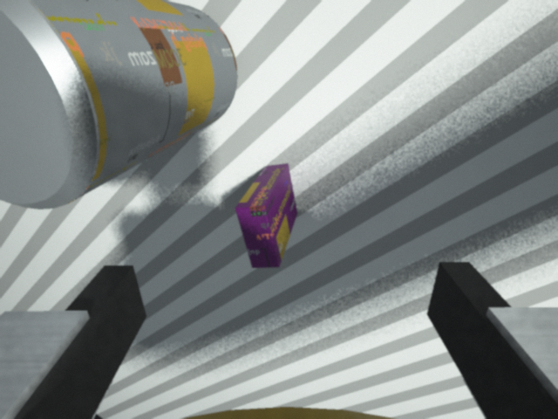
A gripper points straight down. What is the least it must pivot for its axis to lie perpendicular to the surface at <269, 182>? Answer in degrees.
~90 degrees
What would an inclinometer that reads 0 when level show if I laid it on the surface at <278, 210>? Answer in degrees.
~90 degrees
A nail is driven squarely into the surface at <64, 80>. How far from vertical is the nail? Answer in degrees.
~45 degrees
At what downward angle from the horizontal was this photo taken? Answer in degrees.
~59 degrees
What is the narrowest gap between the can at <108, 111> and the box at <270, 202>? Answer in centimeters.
~4.1 cm
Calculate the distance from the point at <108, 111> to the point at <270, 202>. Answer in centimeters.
~8.7 cm
